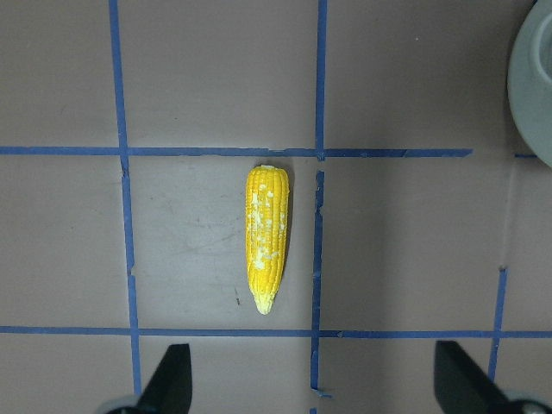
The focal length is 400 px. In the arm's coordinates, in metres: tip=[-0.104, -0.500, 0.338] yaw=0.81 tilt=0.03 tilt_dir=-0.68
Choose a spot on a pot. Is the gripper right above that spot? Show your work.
Pot: at (534, 86)
Where the gripper would land: (289, 216)
Error right in the picture ≈ 0.267 m
Error up in the picture ≈ 0.143 m
Picture right, in the arm's axes = (cos(yaw), sin(yaw)) = (cos(0.81), sin(0.81)) = (0.689, 0.724)
Picture up, in the arm's axes = (-sin(yaw), cos(yaw)) = (-0.724, 0.689)
Move = error right × picture right + error up × picture up = 0.267 × (0.689, 0.724) + 0.143 × (-0.724, 0.689) = (0.080, 0.292) m
New position = tip + move = (-0.104, -0.500) + (0.080, 0.292) = (-0.024, -0.208) m
Distance to move = √(0.080² + 0.292²) = 0.303 m
Lined up (within 0.02 m)? 0.303 ≥ 0.02, so no
